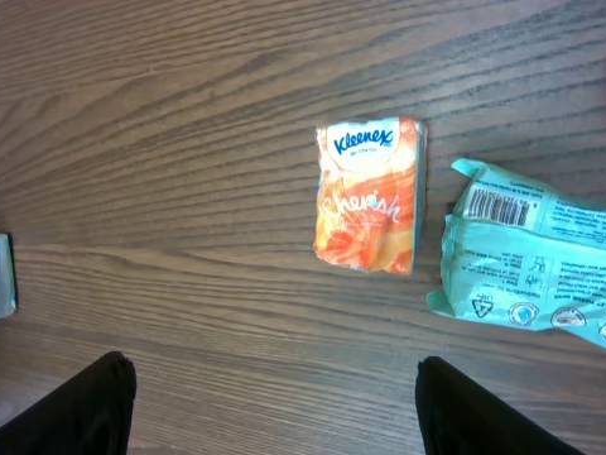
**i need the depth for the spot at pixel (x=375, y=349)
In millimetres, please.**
Roughly 244 millimetres from the viewpoint.

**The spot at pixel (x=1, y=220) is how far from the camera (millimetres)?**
Looks like 352 millimetres.

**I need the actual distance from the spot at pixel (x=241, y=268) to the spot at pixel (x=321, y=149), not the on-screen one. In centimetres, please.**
~10.3 centimetres

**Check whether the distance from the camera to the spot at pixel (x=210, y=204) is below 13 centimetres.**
No.

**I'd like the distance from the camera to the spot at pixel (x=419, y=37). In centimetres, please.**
I'd estimate 20.8 centimetres.

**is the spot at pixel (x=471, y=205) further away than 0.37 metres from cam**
No.

